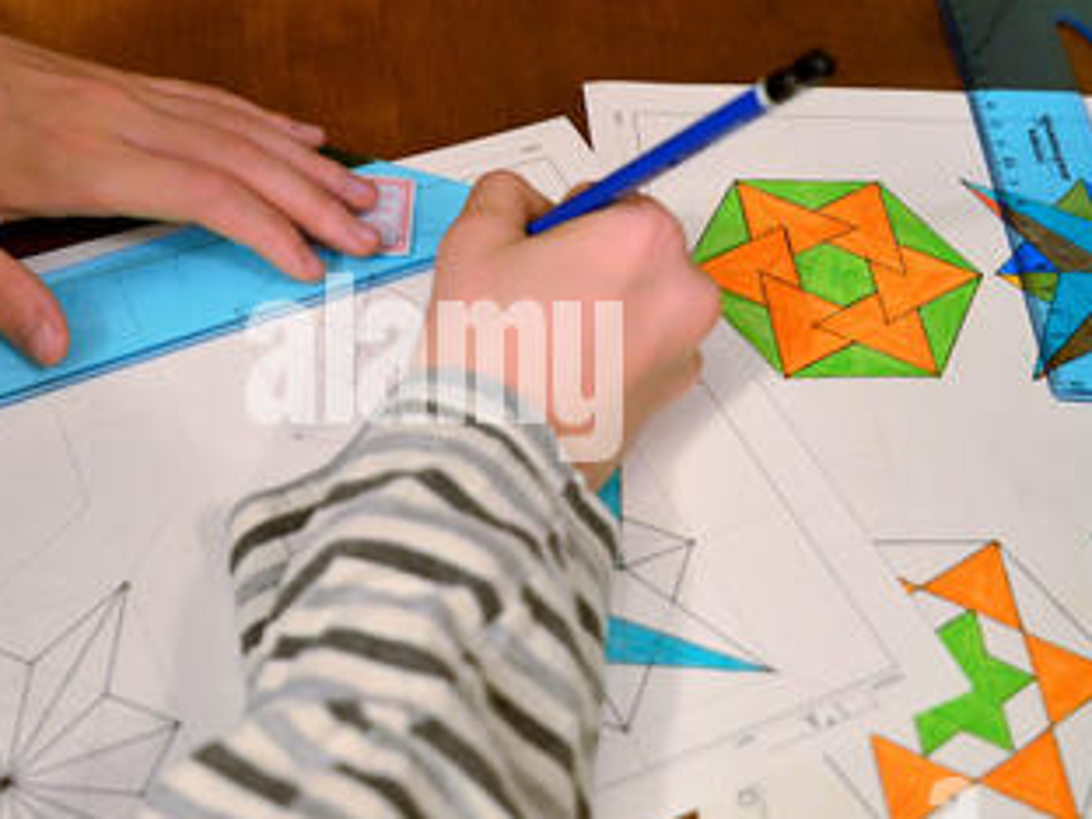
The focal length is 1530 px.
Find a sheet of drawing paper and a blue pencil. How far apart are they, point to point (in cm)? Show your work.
Sheet of drawing paper: at (722, 582), depth: about 42.2 cm
Blue pencil: at (691, 138), depth: about 39.9 cm
Difference across the image: about 11.9 cm
Depth difference = 42.2 - 39.9 = 2.3 cm
Straight-line distance = sqrt(difference across the image^2 + depth difference^2) = sqrt(11.9^2 + 2.3^2) = 12.1 cm
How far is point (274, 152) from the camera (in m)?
0.483
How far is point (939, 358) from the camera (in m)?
0.475
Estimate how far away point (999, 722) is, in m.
0.403
